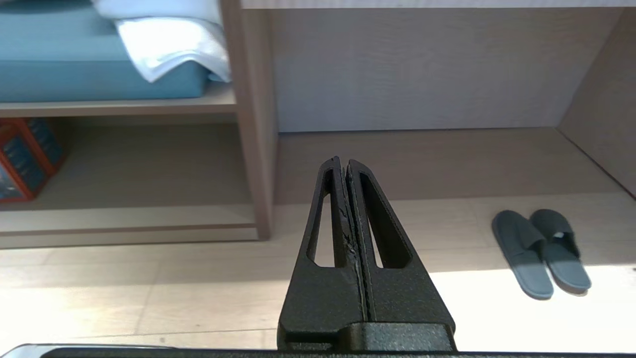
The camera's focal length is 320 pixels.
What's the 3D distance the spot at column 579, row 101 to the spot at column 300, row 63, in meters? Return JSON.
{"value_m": 1.074}

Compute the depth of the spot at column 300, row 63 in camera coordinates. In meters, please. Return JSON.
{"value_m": 1.110}

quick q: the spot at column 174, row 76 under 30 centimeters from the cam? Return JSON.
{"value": false}

